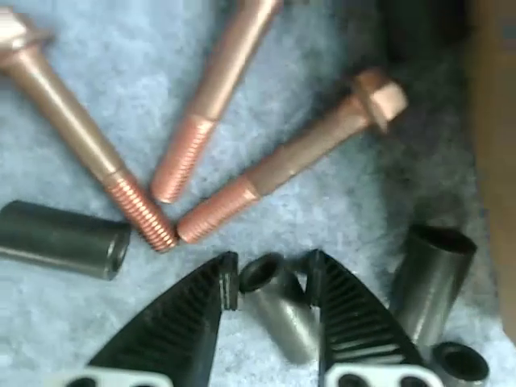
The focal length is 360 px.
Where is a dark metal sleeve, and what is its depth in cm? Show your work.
Position in the image: (43, 235)
Opposite edges: (56, 268), (67, 211)
Size in pixels = sqrt((67 - 56)**2 + (268 - 211)**2) = 58 px
Real size ~ 1.7 cm
Distance from the camera = focal length * real size / size in pixels = 360 * 1.7 / 58 = 10.6 cm
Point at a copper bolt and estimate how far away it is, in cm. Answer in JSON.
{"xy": [22, 60], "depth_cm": 8.7}
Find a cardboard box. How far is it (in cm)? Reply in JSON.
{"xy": [493, 56], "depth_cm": 8.0}
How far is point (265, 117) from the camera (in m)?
0.104
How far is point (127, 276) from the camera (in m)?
0.126
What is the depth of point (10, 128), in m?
0.106
